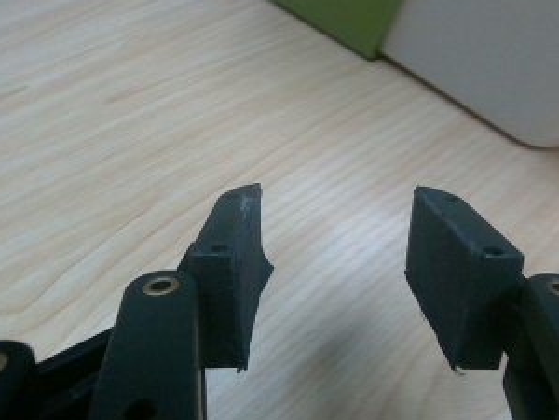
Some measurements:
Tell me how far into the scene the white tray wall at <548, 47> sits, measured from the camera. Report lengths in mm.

About 141 mm from the camera.

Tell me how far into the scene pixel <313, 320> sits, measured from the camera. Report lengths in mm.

About 135 mm from the camera.

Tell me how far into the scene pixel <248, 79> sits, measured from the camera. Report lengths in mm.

About 231 mm from the camera.

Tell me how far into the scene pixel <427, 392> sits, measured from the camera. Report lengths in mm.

About 116 mm from the camera.

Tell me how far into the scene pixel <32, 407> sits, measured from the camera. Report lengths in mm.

About 58 mm from the camera.

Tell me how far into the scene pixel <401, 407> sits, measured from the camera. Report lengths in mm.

About 114 mm from the camera.

